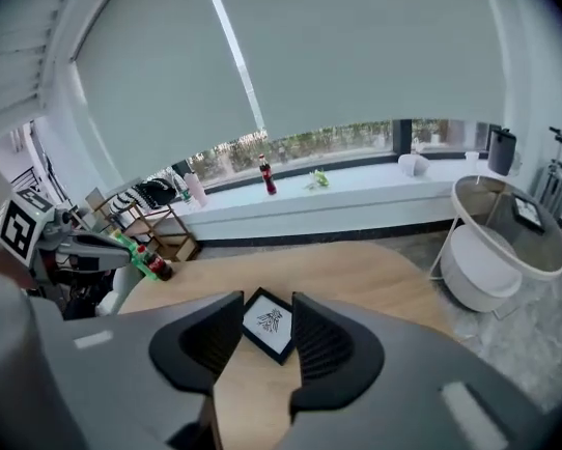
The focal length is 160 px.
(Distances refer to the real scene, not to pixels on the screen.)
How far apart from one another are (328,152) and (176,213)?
1328mm

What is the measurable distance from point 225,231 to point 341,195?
86.8 centimetres

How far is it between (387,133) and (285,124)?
0.707 meters

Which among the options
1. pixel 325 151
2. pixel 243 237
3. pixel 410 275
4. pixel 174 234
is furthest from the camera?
pixel 174 234

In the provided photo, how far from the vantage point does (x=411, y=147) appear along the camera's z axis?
77.1 cm

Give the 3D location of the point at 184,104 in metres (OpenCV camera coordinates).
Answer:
(-0.619, -0.783, 0.749)

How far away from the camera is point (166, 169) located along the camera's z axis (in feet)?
3.802

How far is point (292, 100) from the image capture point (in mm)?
698

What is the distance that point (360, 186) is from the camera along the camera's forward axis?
2.575 ft

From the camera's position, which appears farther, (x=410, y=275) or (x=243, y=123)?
(x=243, y=123)

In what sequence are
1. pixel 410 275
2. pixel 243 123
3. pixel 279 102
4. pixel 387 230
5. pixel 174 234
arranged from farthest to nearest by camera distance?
pixel 174 234 > pixel 387 230 > pixel 243 123 > pixel 279 102 > pixel 410 275

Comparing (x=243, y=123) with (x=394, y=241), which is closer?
(x=243, y=123)

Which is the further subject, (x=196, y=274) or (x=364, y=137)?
(x=364, y=137)

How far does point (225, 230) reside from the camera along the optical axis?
45.94 inches

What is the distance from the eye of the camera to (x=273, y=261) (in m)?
0.461

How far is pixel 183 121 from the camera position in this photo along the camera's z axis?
0.830 meters

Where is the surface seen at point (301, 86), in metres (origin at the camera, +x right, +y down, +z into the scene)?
(0.115, -0.710, 0.645)

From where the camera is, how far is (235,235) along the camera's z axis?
46.75 inches

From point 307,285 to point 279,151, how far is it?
1.001 metres

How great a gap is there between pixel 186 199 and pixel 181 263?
0.739 metres

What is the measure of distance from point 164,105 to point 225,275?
1205mm

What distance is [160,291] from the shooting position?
462 mm

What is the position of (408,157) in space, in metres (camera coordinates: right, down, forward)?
(0.725, -0.375, 0.717)
